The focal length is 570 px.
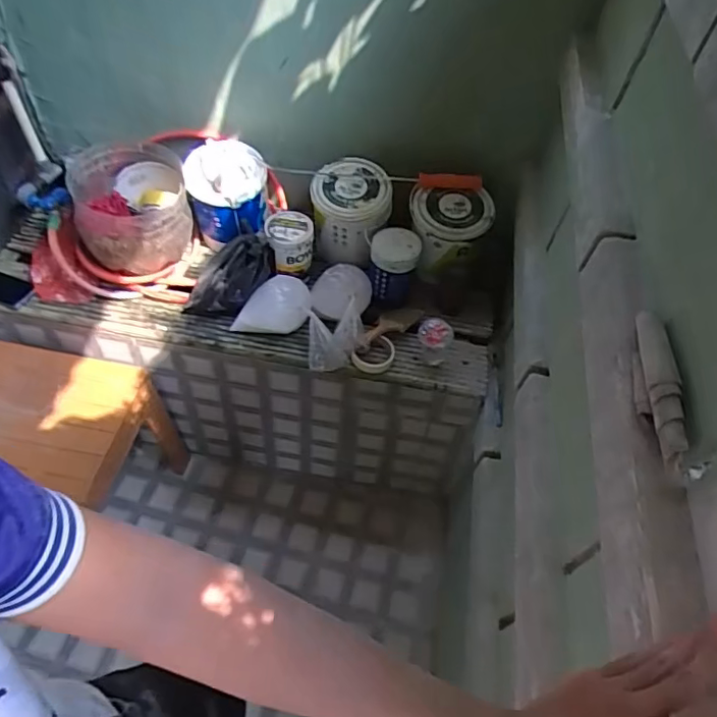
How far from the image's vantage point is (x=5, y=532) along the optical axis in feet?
0.994

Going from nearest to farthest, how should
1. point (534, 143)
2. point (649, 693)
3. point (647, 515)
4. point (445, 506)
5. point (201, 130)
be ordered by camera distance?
point (649, 693) → point (647, 515) → point (534, 143) → point (201, 130) → point (445, 506)

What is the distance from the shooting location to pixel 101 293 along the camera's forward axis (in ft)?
4.132

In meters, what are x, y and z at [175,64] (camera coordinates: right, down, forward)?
(-0.392, -0.630, 1.227)

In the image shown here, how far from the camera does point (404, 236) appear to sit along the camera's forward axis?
50.08 inches

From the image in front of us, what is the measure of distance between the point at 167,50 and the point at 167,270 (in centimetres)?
46.1

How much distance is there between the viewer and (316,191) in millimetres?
1267

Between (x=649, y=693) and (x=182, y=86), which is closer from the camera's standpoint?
(x=649, y=693)

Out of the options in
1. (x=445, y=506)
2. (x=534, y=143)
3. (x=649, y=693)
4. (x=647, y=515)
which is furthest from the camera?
(x=445, y=506)

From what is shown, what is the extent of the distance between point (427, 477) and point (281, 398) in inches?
19.03

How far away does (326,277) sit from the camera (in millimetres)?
1241

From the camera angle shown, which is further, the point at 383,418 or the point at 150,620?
the point at 383,418

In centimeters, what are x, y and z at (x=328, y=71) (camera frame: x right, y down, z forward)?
(-6.3, -60.2, 120.2)

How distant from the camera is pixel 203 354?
4.178 feet

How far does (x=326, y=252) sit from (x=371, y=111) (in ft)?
1.083

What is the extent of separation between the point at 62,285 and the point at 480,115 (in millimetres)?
957

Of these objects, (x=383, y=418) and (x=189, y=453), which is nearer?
(x=383, y=418)

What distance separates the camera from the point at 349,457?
1.546 metres

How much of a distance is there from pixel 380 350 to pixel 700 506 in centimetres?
83.3

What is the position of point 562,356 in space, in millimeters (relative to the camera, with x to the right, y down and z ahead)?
(325, -2, 911)

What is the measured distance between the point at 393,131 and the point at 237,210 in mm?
378

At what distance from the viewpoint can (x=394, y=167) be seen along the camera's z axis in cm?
129.5

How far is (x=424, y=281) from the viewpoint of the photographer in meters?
1.433
